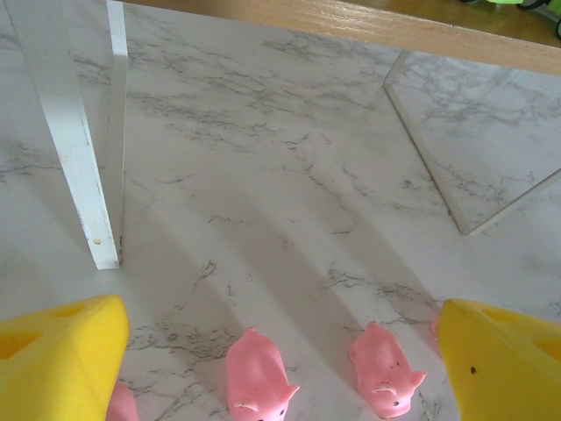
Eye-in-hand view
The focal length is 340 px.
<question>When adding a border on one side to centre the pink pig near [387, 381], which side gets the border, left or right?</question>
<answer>Right.</answer>
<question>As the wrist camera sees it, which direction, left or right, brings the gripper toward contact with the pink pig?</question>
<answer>Right.</answer>
